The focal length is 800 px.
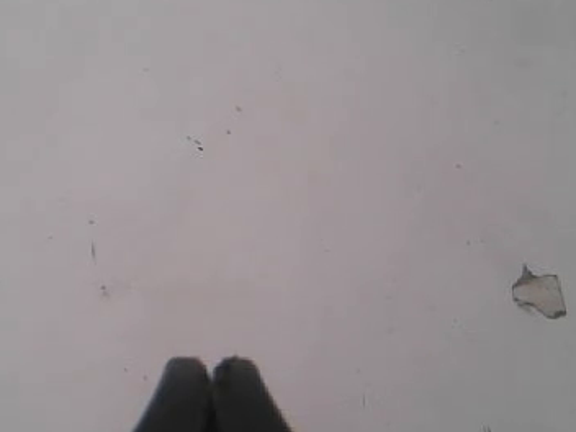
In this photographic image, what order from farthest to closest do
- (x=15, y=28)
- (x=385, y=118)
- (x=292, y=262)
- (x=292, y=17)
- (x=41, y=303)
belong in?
1. (x=292, y=17)
2. (x=385, y=118)
3. (x=15, y=28)
4. (x=292, y=262)
5. (x=41, y=303)

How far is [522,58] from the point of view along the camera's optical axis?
0.42m

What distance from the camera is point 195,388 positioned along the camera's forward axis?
10.3 centimetres

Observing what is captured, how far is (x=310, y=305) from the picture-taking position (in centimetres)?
28.4

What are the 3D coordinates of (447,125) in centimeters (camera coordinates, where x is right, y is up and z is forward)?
(7.1, 4.1, 37.2)

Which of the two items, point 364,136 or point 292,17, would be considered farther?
point 292,17

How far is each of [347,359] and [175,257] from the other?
2.68 inches

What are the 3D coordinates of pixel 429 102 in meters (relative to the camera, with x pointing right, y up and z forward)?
(0.064, 0.052, 0.379)

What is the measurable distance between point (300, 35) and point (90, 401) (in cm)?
21.6

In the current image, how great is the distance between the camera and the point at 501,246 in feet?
1.09

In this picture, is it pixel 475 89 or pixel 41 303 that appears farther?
pixel 475 89

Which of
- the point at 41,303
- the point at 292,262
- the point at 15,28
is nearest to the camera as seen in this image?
the point at 41,303

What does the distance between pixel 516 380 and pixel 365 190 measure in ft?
0.30

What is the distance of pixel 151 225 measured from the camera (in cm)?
28.7

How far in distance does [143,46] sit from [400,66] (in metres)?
0.12

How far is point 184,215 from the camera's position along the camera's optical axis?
0.967ft

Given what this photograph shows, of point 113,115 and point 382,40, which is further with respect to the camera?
point 382,40

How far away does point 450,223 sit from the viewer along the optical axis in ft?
1.09

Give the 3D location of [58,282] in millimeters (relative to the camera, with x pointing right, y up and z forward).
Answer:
(-76, -22, 260)

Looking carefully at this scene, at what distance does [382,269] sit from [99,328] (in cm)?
10.9

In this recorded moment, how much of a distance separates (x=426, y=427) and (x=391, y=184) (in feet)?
0.35

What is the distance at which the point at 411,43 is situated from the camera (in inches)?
16.01

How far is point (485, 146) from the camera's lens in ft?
1.21
